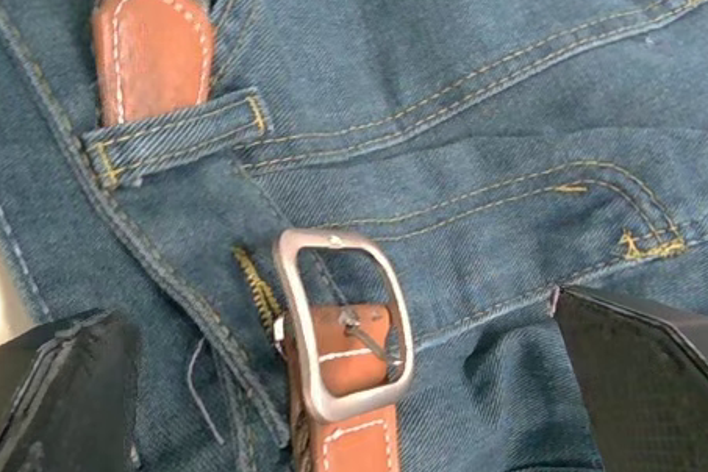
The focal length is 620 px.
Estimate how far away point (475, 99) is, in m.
0.155
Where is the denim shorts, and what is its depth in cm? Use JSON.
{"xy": [536, 107], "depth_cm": 15.9}
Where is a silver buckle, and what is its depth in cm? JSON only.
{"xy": [324, 407], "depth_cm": 9.9}
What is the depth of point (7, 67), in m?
0.109
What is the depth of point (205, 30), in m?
0.120
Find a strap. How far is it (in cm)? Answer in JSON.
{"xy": [346, 458], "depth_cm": 10.5}
